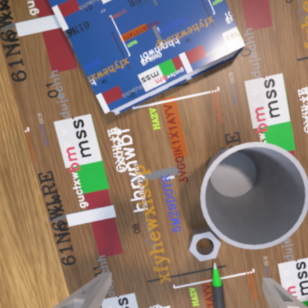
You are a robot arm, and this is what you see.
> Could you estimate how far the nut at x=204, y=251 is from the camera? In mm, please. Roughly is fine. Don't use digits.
Two hundred forty-two millimetres
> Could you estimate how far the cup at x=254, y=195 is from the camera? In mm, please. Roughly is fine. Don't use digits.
Two hundred twenty-six millimetres
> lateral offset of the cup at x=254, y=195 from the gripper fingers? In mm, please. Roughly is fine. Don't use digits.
Fifty-eight millimetres to the right
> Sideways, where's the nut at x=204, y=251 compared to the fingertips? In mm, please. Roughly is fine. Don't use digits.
Fifteen millimetres to the right
